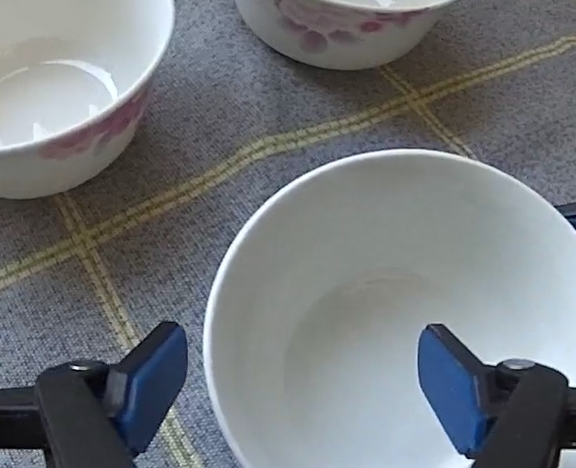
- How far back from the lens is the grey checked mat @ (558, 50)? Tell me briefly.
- The range from the camera to the grey checked mat @ (558, 50) is 290 mm.
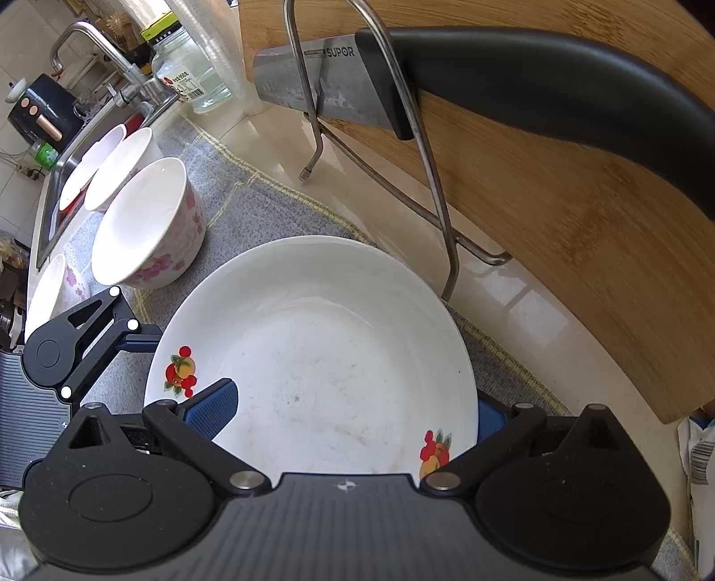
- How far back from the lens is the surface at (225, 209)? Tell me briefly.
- The range from the camera to the surface at (225, 209) is 254 mm.
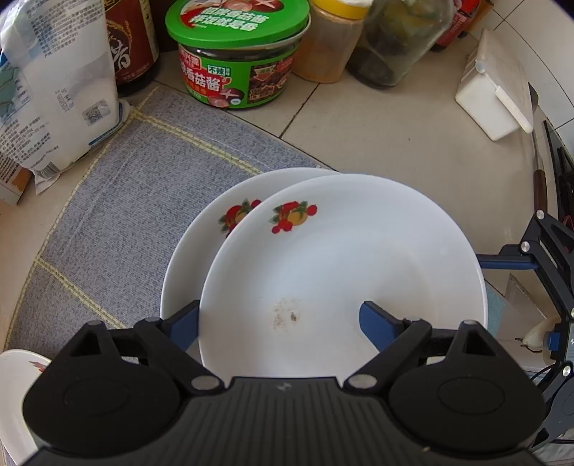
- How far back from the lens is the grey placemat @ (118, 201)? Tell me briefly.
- The range from the camera to the grey placemat @ (118, 201) is 173 mm.
